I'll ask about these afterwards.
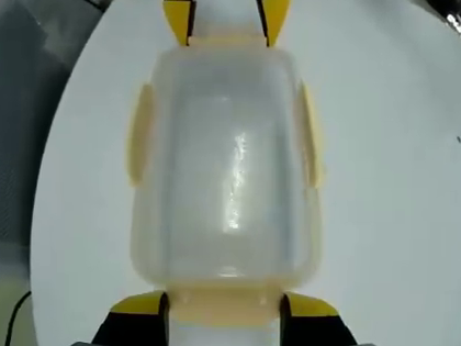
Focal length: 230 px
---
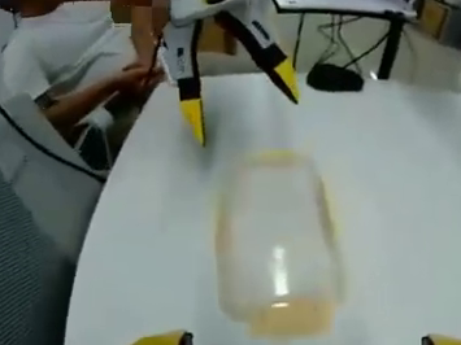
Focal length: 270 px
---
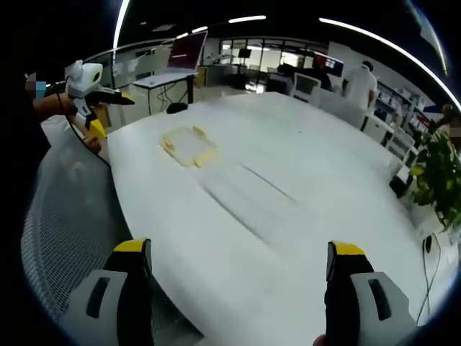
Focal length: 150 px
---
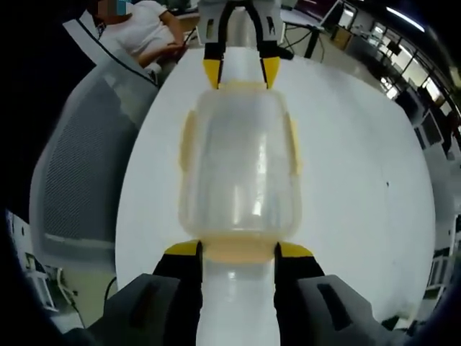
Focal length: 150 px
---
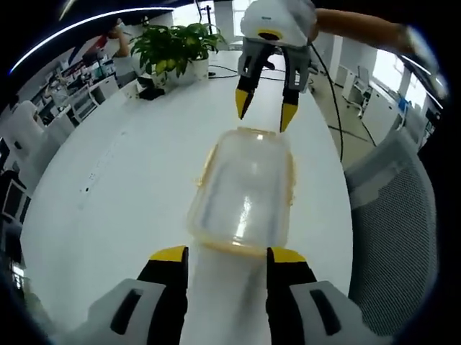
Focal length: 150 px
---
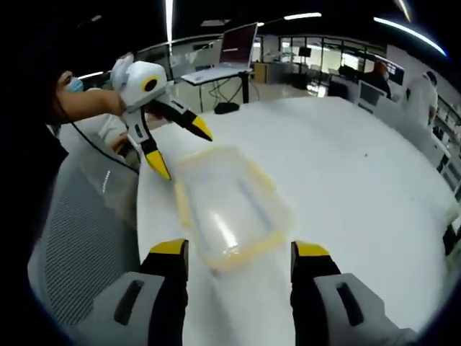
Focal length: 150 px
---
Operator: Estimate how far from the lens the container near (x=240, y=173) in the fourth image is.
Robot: Approx. 0.182 m
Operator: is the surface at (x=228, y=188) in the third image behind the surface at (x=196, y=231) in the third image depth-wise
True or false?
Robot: True
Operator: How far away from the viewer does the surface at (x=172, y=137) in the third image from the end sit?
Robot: Approx. 0.258 m
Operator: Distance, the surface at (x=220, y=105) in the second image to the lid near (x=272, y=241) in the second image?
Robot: Approx. 0.254 m
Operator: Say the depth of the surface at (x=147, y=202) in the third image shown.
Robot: Approx. 0.249 m
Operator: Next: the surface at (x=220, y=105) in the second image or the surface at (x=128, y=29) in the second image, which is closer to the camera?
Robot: The surface at (x=220, y=105) in the second image
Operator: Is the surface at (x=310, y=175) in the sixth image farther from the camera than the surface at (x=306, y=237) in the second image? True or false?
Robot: True
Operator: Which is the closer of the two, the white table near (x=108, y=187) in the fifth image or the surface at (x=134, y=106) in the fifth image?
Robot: The white table near (x=108, y=187) in the fifth image
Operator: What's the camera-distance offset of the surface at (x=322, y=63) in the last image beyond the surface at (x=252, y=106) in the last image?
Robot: Approx. 2.520 m
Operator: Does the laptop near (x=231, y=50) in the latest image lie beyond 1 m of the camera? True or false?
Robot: False
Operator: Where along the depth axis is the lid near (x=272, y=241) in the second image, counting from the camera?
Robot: Approx. 0.242 m
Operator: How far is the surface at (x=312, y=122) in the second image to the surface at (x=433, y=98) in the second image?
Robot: Approx. 0.285 m
